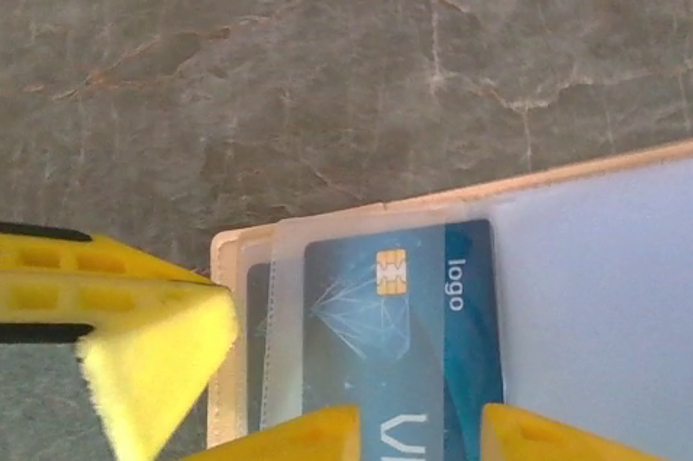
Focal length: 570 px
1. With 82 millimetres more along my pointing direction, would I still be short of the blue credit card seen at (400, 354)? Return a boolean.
False
